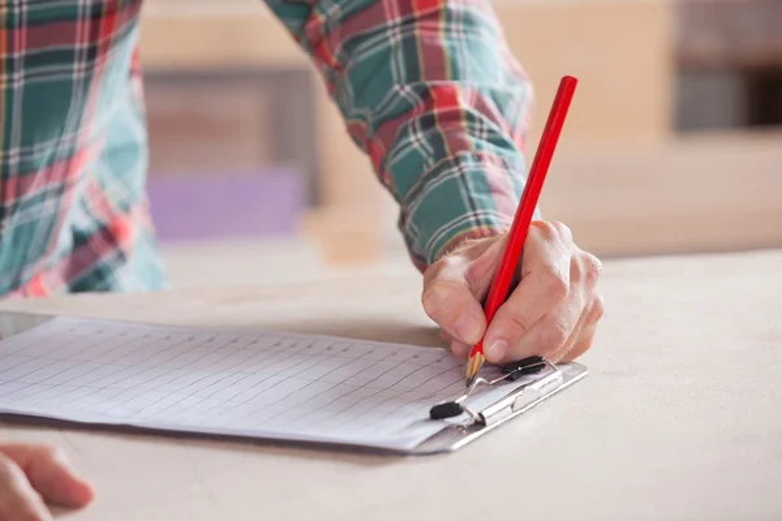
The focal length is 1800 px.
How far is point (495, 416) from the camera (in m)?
0.82
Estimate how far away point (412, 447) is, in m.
0.78
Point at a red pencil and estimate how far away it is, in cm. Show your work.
Location: (524, 216)
Edges: (467, 386), (571, 76)
Span in pixels = √((571 - 467)² + (386 - 76)²) = 327 px
Physical span ≈ 16.5 cm
Distance = focal length × physical span / span in pixels = 1800 × 16.5 / 327 = 90.8 cm
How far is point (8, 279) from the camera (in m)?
1.29
